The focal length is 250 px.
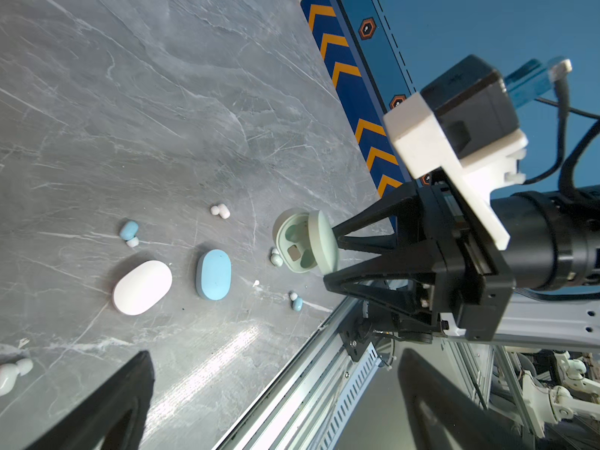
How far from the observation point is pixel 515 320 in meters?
0.375

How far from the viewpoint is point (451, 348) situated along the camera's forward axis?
786 mm

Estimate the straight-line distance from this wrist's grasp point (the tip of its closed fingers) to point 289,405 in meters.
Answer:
0.340

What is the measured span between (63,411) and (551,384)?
1503mm

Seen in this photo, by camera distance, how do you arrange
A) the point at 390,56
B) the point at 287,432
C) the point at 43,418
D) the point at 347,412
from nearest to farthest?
the point at 43,418, the point at 287,432, the point at 347,412, the point at 390,56

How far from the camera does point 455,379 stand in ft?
2.491

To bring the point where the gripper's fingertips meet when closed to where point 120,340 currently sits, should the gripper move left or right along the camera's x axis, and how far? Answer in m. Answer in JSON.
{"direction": "left", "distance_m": 0.178}

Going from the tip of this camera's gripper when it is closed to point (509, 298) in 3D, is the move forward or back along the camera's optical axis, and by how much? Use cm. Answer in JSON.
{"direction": "forward", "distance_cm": 4.9}

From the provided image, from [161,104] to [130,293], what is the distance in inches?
9.49

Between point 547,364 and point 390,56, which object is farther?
point 547,364

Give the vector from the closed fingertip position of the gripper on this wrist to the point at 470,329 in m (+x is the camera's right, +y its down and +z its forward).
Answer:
(0.113, 0.011, 0.071)

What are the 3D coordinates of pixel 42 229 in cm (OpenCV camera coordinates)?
(-24.9, 0.4, 22.3)

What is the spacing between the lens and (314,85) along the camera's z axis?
616 mm

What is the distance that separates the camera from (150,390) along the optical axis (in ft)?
0.283

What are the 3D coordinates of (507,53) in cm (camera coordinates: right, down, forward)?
(41.1, -32.1, 53.6)

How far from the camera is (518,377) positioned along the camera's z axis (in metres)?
1.069

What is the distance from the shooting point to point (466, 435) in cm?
7.3

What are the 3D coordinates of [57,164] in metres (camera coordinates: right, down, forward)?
(-0.254, -0.059, 0.241)

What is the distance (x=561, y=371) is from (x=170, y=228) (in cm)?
135.5

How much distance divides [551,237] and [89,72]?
45.4 centimetres

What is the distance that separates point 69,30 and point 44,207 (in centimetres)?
20.9

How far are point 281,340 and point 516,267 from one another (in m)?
0.308

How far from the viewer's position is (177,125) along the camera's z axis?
0.344 meters

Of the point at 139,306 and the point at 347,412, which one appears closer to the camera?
the point at 139,306

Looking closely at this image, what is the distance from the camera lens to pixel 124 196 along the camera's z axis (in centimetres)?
27.8

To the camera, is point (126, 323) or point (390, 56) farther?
point (390, 56)

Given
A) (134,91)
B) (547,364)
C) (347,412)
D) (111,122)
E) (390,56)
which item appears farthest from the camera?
(547,364)
